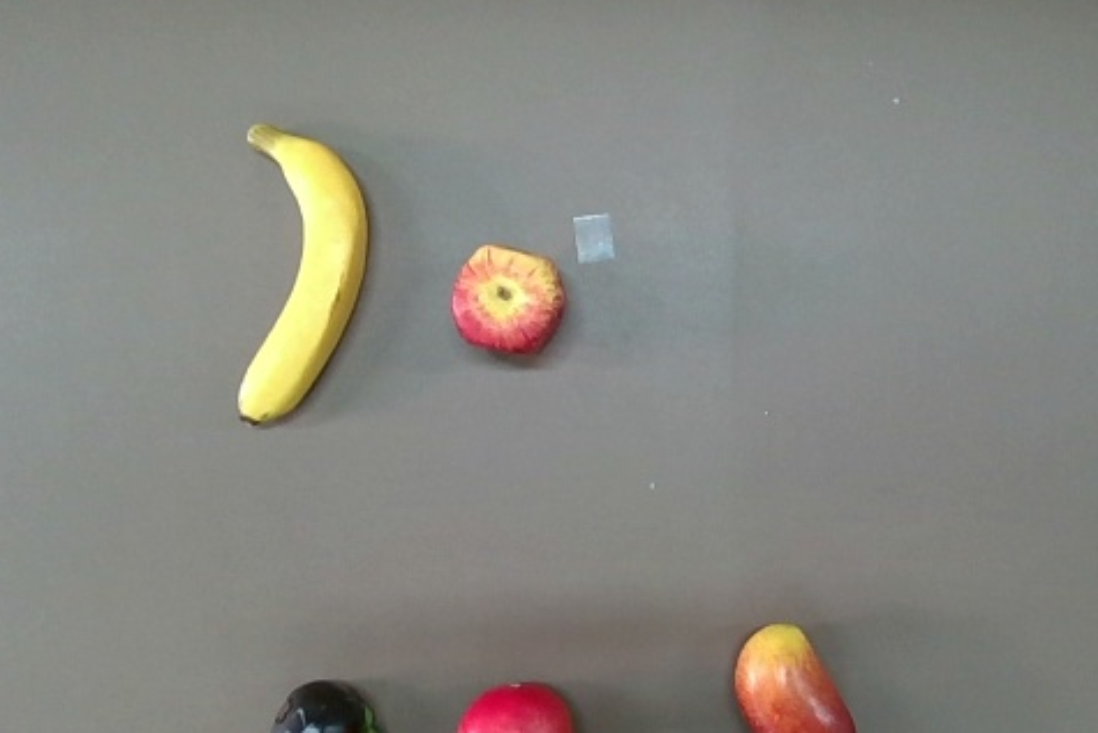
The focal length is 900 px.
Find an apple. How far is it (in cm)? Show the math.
Position in the image: (509, 290)
Edge pixels: (453, 287), (560, 314)
Apparent span = √((560 - 453)² + (314 - 287)²) = 110 px
Physical span ≈ 6.7 cm
Distance = focal length · physical span / apparent span = 900 · 6.7 / 110 = 54.8 cm
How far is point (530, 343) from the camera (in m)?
0.552
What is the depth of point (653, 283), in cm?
59.3
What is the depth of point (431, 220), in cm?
59.0
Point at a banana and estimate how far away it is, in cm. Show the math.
Position in the image: (308, 324)
Edge pixels: (300, 400), (309, 139)
Apparent span = √((309 - 300)² + (400 - 139)²) = 261 px
Physical span ≈ 16.6 cm
Distance = focal length · physical span / apparent span = 900 · 16.6 / 261 = 57.2 cm
